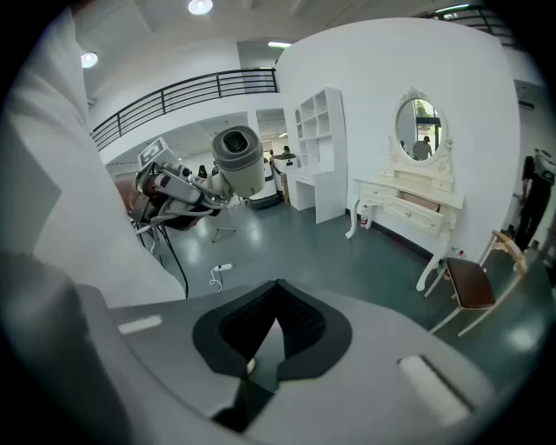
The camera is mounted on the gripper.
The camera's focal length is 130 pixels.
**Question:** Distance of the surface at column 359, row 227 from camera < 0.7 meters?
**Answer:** no

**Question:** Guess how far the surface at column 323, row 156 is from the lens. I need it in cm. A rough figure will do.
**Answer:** about 210 centimeters

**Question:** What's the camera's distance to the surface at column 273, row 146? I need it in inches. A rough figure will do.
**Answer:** about 184 inches

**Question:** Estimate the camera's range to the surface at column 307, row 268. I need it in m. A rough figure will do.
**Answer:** about 1.31 meters

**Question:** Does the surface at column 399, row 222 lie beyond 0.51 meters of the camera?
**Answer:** yes

